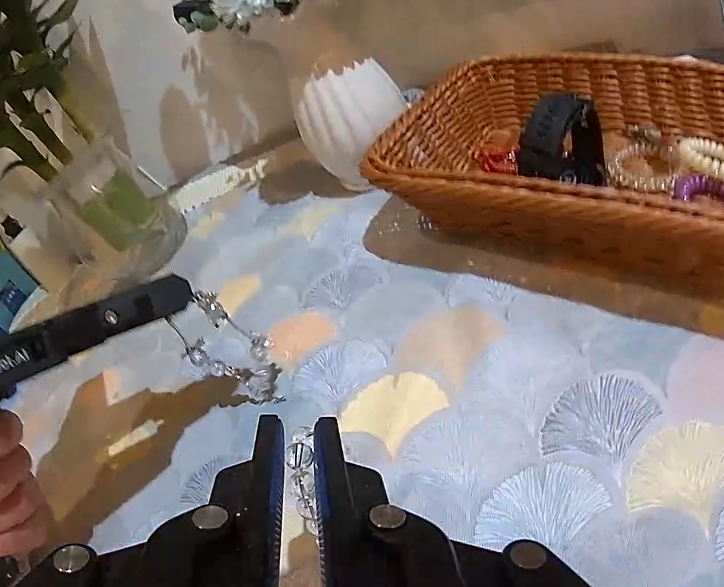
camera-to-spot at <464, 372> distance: 223mm
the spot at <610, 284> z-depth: 220mm
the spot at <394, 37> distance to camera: 412mm
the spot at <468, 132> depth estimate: 342mm
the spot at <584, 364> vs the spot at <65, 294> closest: the spot at <584, 364>
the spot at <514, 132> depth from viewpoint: 343mm
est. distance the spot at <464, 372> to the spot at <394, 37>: 356mm
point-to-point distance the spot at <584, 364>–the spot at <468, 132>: 218mm
